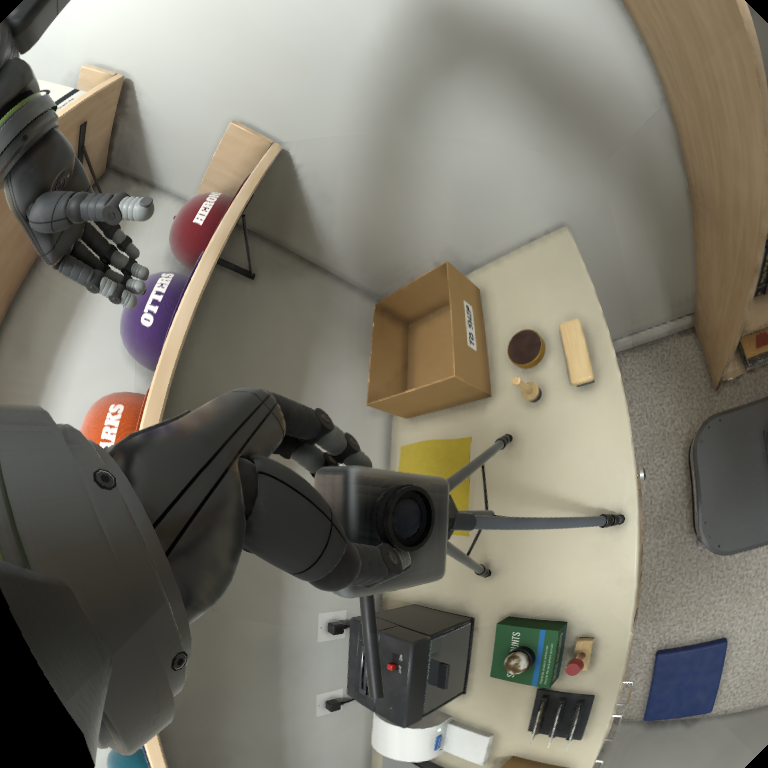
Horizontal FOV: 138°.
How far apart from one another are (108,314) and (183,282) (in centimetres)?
22.5

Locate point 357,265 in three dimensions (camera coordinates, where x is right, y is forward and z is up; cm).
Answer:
(-7.4, 84.7, 33.2)

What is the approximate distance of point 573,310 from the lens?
56.3 centimetres

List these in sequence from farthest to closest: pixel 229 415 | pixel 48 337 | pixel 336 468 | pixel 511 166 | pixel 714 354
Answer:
pixel 714 354 > pixel 511 166 > pixel 48 337 > pixel 336 468 > pixel 229 415

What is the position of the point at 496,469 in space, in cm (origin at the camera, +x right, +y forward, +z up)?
(22.8, 60.1, -17.3)

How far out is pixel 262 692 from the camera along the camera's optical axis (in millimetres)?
414

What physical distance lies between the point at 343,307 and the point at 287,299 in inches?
7.01

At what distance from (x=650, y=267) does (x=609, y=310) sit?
24.4 cm

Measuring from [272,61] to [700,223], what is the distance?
998 mm

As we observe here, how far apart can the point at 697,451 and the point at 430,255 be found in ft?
3.318

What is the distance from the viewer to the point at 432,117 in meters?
0.439

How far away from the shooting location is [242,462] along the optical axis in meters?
0.072

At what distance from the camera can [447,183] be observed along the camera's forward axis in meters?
0.581

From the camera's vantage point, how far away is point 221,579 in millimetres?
50

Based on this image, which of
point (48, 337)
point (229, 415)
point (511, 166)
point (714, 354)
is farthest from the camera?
point (714, 354)

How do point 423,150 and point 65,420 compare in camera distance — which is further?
point 423,150

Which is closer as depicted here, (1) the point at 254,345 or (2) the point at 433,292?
(1) the point at 254,345

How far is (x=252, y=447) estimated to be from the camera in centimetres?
8.0

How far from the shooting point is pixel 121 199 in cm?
10.9

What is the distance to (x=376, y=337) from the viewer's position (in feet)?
2.762

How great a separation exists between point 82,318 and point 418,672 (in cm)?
87.7

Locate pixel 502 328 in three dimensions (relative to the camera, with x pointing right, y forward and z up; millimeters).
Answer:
(274, 694, 129)
